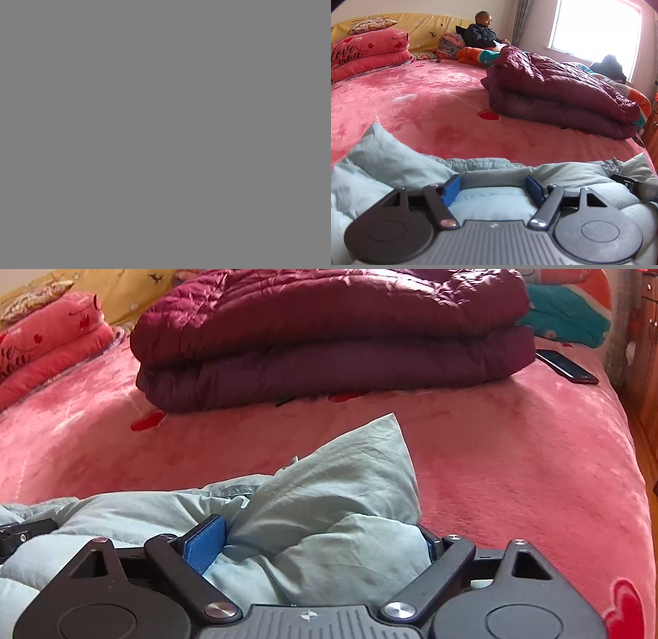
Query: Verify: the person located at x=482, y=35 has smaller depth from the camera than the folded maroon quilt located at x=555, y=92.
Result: no
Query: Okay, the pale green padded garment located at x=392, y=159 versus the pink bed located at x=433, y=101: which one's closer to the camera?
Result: the pale green padded garment
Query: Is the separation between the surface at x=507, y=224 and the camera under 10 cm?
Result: yes
